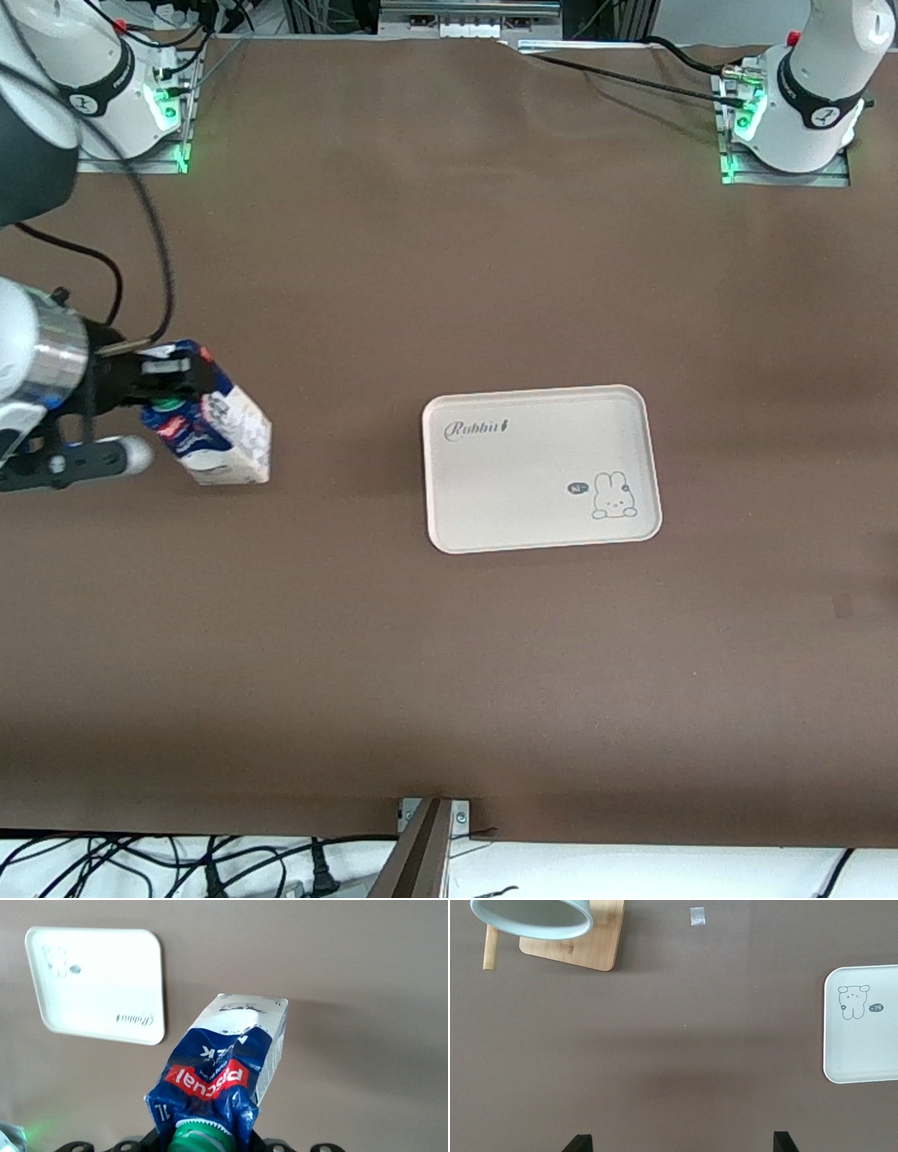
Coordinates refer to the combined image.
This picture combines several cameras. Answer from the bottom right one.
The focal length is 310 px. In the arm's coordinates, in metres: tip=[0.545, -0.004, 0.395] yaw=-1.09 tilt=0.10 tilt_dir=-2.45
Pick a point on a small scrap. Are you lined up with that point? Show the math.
Small scrap: at (698, 917)
Where the gripper would land: (694, 1017)
Offset right in the image: about 0.012 m
Offset up in the image: about 0.174 m
Image right, in the arm's axes = (cos(yaw), sin(yaw)) = (cos(-1.09), sin(-1.09)) = (0.462, -0.887)
Image up, in the arm's axes = (-sin(yaw), cos(yaw)) = (0.887, 0.462)
Move = offset right * image right + offset up * image up = 0.012 * (0.462, -0.887) + 0.174 * (0.887, 0.462) = (0.160, 0.070) m
New position = tip + move = (0.545, -0.004) + (0.160, 0.070) = (0.705, 0.066) m
Length of the move = sqrt(0.160^2 + 0.070^2) = 0.175 m
Lined up (within 0.02 m)? 0.175 >= 0.02, so no
